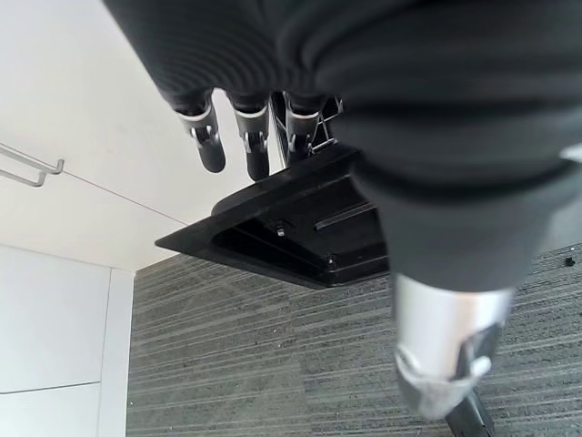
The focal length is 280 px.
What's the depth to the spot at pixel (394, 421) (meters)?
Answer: Maybe 0.580 m.
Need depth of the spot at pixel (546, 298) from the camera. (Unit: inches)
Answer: Close to 20.4 in.
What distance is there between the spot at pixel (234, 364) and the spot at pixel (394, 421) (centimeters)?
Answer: roughly 43.9 cm
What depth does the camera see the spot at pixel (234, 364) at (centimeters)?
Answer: It's about 80.1 cm away.
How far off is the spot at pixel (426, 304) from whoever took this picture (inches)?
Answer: Approximately 2.7 in.
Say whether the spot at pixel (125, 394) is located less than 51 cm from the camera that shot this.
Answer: Nope
